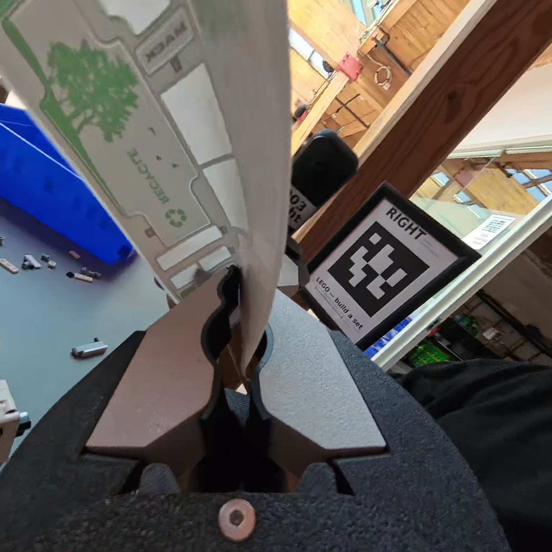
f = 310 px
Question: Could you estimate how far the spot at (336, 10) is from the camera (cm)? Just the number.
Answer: 491.5

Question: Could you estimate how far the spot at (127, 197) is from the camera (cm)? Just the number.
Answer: 11.5

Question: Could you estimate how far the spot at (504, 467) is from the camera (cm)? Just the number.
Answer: 32.1

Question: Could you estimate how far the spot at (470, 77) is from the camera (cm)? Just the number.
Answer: 82.0

